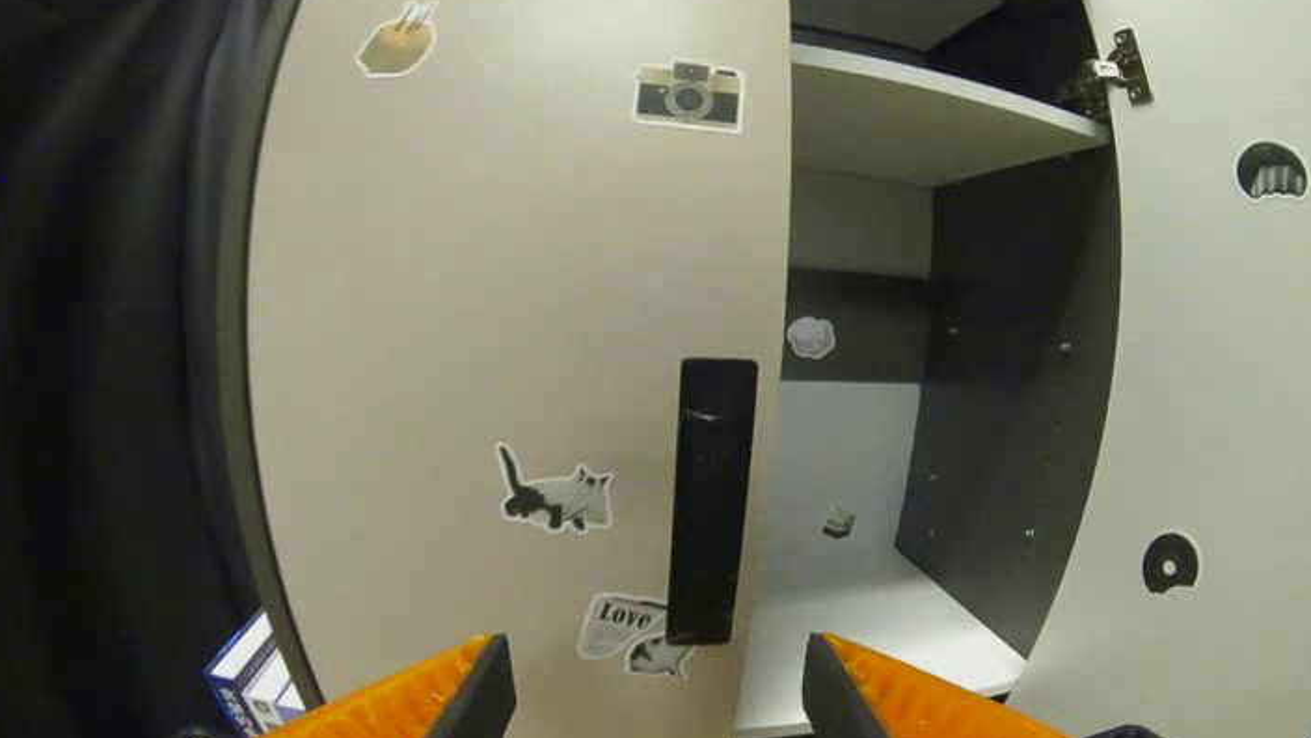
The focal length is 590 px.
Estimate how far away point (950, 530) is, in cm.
49.5
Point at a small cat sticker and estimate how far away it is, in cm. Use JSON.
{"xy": [567, 504], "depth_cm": 26.1}
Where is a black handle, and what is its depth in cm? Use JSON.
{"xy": [716, 379], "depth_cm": 22.0}
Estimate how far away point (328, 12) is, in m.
0.206
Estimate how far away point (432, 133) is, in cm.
22.6
